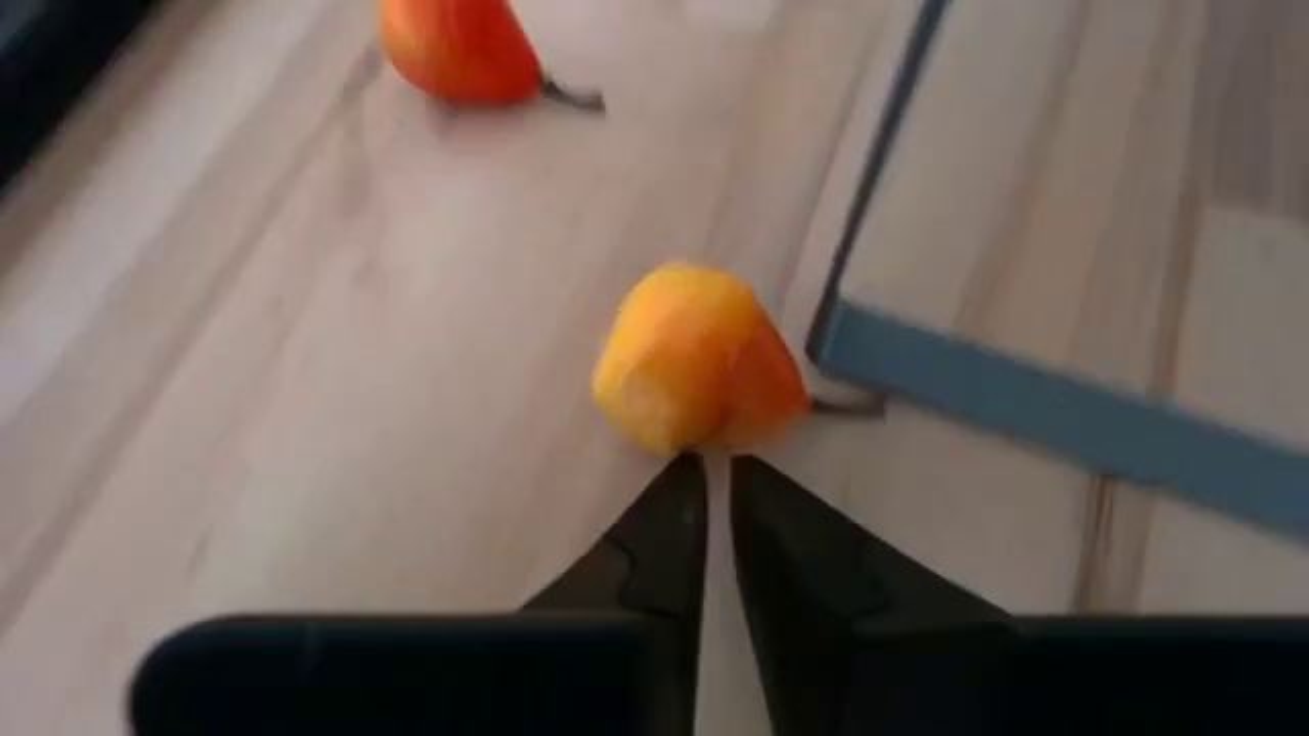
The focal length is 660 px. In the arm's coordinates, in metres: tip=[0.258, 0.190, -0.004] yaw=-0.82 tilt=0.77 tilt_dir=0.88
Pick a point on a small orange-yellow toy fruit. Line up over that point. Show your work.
Small orange-yellow toy fruit: at (698, 385)
Going straight down, the gripper lands at: (723, 500)
Error right in the picture ≈ -0.002 m
Error up in the picture ≈ 0.013 m
Picture right, in the arm's axes = (cos(yaw), sin(yaw)) = (cos(-0.82), sin(-0.82)) = (0.682, -0.731)
Picture up, in the arm's axes = (-sin(yaw), cos(yaw)) = (0.731, 0.682)
Move = error right * picture right + error up * picture up = -0.002 * (0.682, -0.731) + 0.013 * (0.731, 0.682) = (0.008, 0.010) m
Goal = tip + move = (0.258, 0.190) + (0.008, 0.010) = (0.266, 0.200) m
Distance to move = sqrt(0.008^2 + 0.010^2) = 0.013 m
Lined up to begin with (within 0.02 m)? 0.013 < 0.02, so yes
